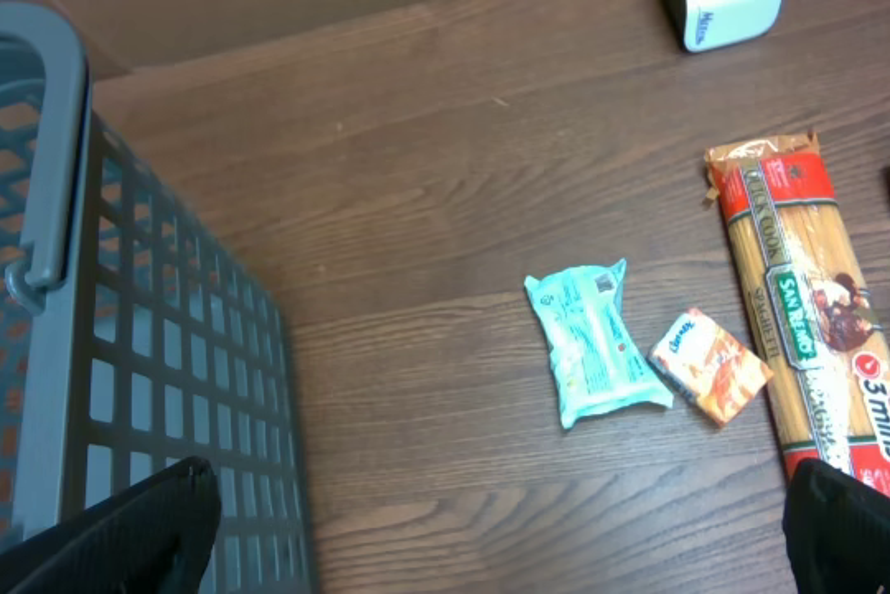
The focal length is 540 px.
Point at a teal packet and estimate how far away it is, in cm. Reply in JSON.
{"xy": [607, 378], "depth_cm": 39.3}
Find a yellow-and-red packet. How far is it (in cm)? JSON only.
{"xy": [701, 357], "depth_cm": 38.9}
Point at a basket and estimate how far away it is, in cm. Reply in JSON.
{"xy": [126, 352], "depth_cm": 23.7}
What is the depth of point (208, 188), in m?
0.562
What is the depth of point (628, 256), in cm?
45.7
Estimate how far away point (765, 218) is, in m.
0.415
